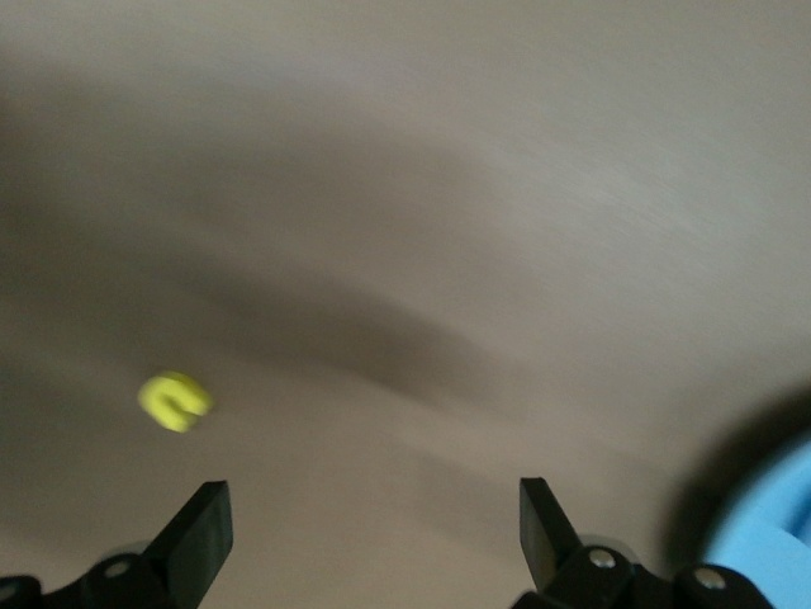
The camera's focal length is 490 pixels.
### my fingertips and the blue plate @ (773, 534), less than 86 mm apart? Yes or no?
no

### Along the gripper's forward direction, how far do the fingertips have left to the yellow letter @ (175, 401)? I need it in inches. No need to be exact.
around 3 in

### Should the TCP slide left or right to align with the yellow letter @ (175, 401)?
left

